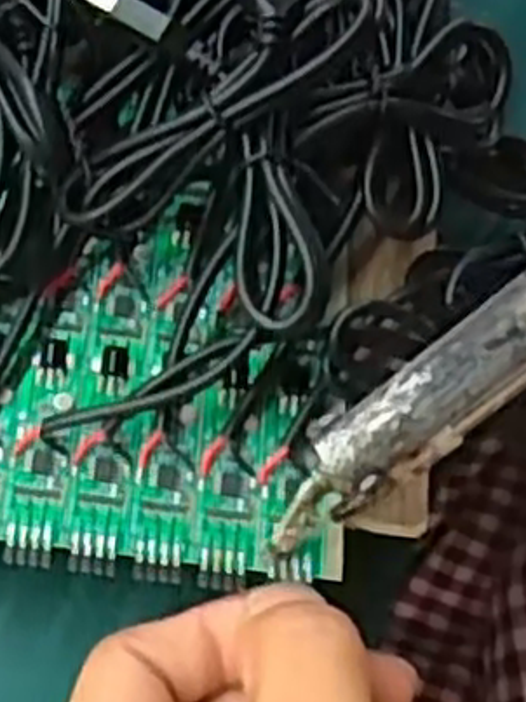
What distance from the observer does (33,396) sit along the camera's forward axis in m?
0.255

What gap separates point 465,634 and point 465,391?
238 mm

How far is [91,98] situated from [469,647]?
25.8 cm

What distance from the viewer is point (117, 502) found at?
25.1 centimetres

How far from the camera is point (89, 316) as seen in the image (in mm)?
265

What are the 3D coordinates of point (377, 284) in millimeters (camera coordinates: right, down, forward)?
(26, -16, 277)

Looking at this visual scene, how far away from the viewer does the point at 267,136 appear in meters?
0.255

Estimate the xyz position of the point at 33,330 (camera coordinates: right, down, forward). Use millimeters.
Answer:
(-52, -5, 262)

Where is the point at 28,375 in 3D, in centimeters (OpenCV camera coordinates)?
(-5.2, 0.5, 25.6)

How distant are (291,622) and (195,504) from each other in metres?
0.038

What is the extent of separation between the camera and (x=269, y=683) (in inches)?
8.47

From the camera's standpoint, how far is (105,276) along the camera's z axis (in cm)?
26.8

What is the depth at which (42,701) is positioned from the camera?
26.0 cm

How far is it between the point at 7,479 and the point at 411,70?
0.415 feet

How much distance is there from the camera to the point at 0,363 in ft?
0.836

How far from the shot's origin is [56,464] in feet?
0.825
